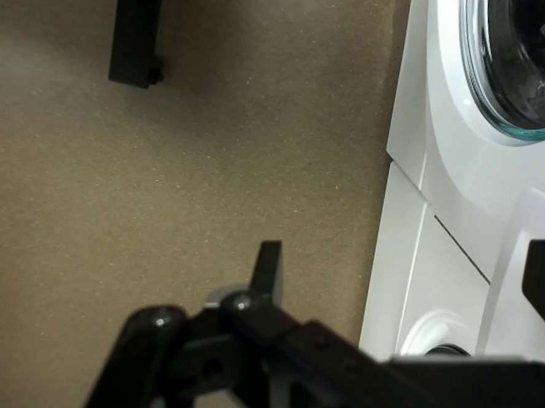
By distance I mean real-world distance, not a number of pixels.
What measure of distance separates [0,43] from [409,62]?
2.488 ft

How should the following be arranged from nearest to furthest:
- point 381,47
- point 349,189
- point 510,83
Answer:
1. point 510,83
2. point 381,47
3. point 349,189

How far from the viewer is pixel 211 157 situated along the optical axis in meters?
0.956

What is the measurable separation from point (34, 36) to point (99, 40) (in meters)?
0.116

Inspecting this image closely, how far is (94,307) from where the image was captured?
42.55 inches

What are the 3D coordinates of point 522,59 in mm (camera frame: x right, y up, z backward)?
(277, 161, -477)

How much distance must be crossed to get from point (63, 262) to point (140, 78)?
0.465m

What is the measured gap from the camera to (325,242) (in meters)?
1.005

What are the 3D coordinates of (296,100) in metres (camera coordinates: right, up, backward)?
(0.049, 0.210, -0.910)

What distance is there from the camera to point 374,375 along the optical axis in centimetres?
8.1

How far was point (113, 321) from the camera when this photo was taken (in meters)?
1.091

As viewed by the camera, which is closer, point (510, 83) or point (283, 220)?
point (510, 83)

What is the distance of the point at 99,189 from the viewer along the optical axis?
0.988m

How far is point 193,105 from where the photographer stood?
0.923m

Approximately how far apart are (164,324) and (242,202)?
2.884ft

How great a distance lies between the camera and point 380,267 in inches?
37.20

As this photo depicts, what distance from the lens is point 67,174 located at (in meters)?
0.981

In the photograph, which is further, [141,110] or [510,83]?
[141,110]

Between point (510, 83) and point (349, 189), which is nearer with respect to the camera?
point (510, 83)

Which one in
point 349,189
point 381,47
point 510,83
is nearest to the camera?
point 510,83

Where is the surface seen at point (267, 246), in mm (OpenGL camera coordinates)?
(-1, -14, -151)

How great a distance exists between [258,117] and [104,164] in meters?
0.334

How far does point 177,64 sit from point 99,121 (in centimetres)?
19.8
